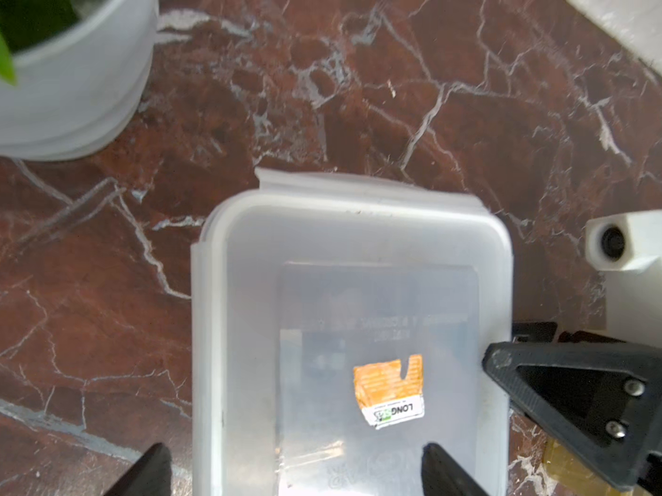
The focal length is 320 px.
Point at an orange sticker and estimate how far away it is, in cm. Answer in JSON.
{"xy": [388, 388], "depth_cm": 17.2}
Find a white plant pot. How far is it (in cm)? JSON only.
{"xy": [10, 98], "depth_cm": 8.3}
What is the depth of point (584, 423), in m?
0.168
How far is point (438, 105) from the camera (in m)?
0.264
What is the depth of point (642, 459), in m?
0.148
